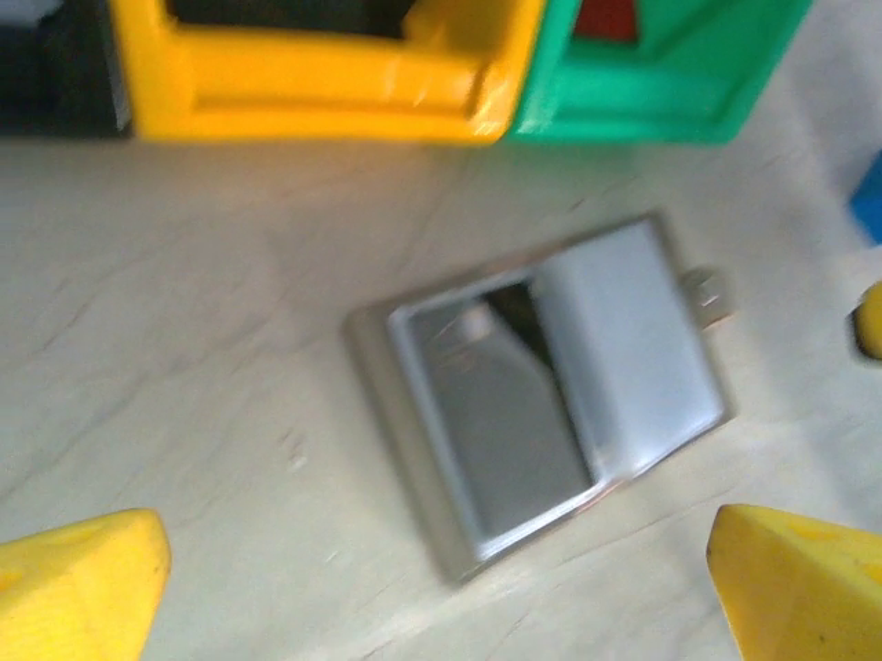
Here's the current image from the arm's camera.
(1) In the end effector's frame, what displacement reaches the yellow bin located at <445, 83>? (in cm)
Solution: 0.4 cm right; 6.8 cm up; 12.6 cm forward
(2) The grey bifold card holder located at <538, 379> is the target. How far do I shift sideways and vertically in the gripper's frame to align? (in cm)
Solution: 4.0 cm right; 3.6 cm down
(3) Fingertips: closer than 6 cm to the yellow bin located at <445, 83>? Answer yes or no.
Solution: no
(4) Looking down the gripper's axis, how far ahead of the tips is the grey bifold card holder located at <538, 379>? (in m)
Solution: roughly 0.112 m
